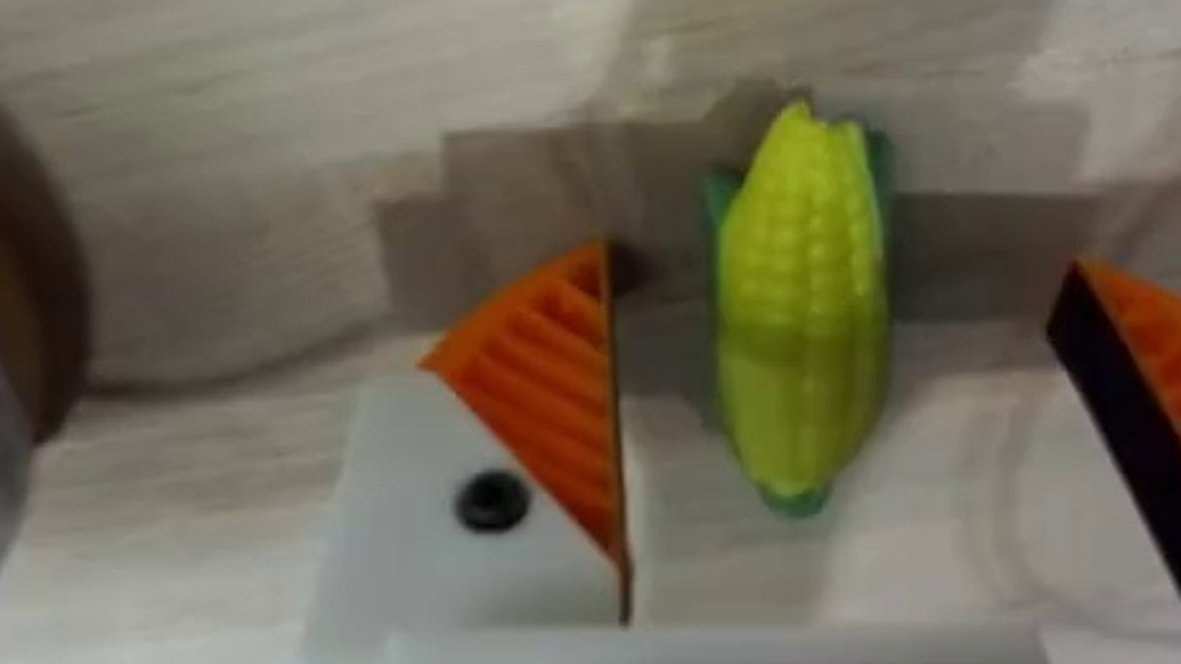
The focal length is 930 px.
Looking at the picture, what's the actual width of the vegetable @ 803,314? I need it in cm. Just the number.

3.4

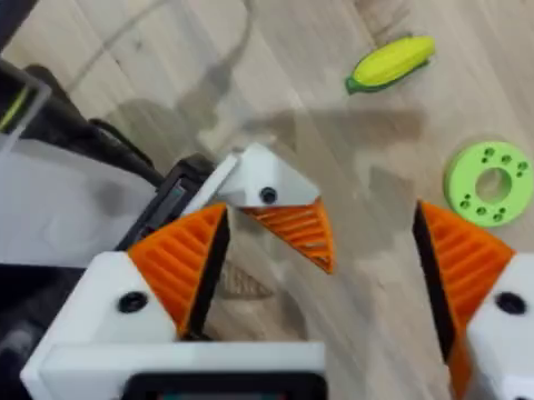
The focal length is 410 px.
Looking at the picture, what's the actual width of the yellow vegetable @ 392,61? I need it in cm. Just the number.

3.4

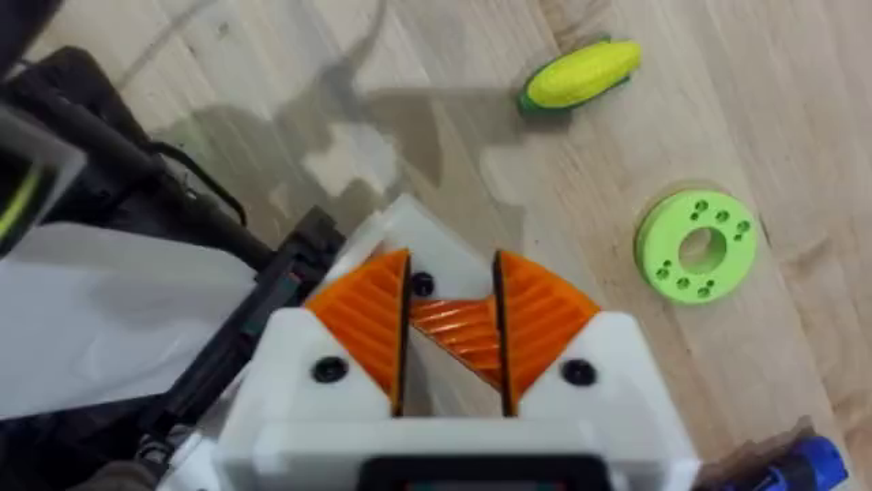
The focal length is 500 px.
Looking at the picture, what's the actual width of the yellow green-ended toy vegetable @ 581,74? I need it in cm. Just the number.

3.6

